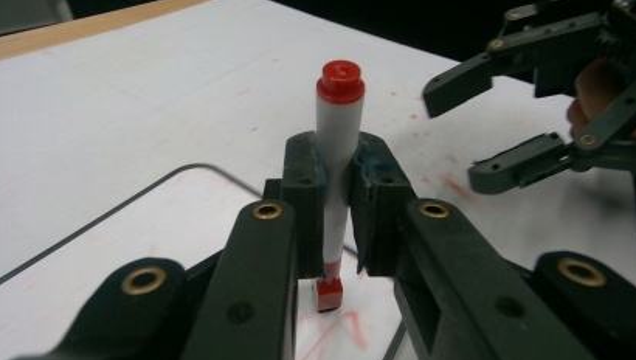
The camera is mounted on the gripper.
How far into the scene is the surface at (x=235, y=182), counting from the camera?
[A] 109 millimetres [B] 213 millimetres
Answer: [B]
Report the point-to-point distance between the surface at (x=317, y=168) and the white marker @ (x=337, y=143).
[A] 87 millimetres [B] 11 millimetres [C] 43 millimetres [D] 22 millimetres
Answer: [B]
In this photo, does the surface at (x=231, y=65) lie less than 140 millimetres from the point the shot was taken from?
[A] Yes [B] No
Answer: [B]
Compute the depth of the white marker @ (x=337, y=143) in camera coordinates.
[A] 191 millimetres [B] 134 millimetres [C] 94 millimetres [D] 273 millimetres
Answer: [C]
Which sits closer to the camera, the surface at (x=259, y=120) or the surface at (x=588, y=132), in this frame?
[A] the surface at (x=259, y=120) [B] the surface at (x=588, y=132)
Answer: [B]
If you measured from the camera, would the surface at (x=490, y=137) or the surface at (x=286, y=183) be closer?
[A] the surface at (x=490, y=137) [B] the surface at (x=286, y=183)
Answer: [B]
Distance of the surface at (x=317, y=168) from the lens?
[A] 52 millimetres [B] 30 millimetres [C] 88 millimetres [D] 150 millimetres
Answer: [C]
